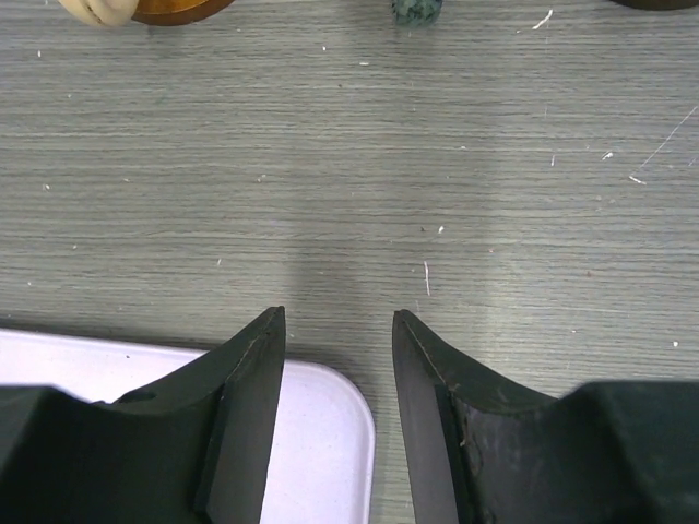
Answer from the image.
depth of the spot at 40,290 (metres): 0.229
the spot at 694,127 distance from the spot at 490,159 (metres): 0.095
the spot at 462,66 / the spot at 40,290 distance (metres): 0.249
